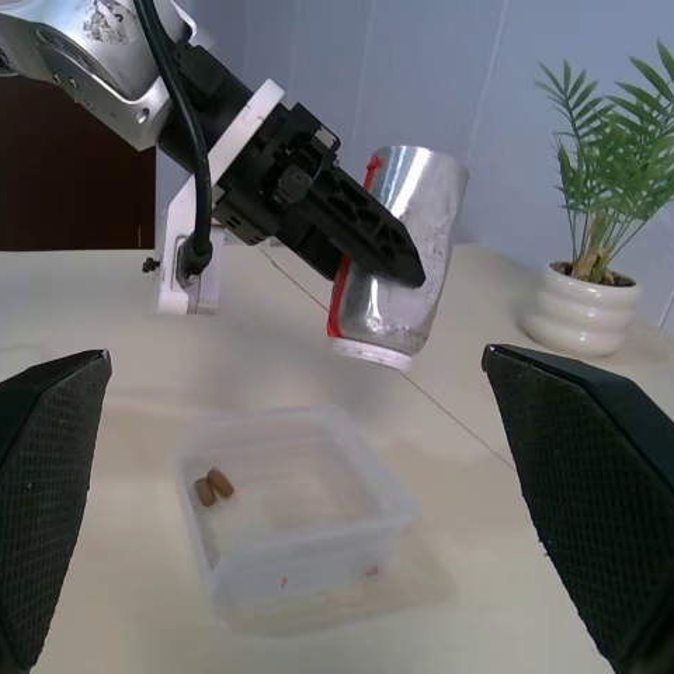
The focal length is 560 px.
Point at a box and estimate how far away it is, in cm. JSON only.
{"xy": [313, 520], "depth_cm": 31.1}
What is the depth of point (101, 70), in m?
0.213
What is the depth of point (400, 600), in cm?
27.0
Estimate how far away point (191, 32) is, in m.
0.236
